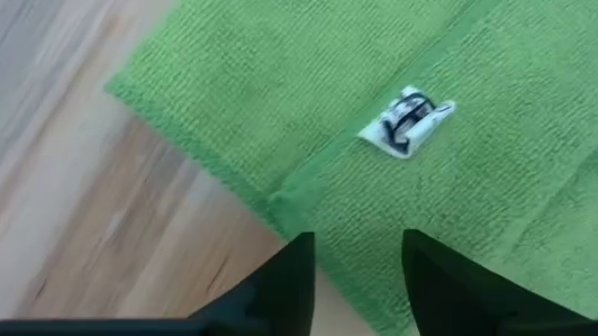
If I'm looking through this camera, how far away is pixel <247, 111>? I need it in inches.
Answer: Looks like 4.7 inches.
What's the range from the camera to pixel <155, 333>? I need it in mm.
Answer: The camera is 35 millimetres from pixel <155, 333>.
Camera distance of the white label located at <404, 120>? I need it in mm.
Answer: That's 114 millimetres.
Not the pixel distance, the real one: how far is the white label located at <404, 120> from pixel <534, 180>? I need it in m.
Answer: Roughly 0.050 metres in a straight line.
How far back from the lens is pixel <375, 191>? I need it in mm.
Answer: Around 114 millimetres.
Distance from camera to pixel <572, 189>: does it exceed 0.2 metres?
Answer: No
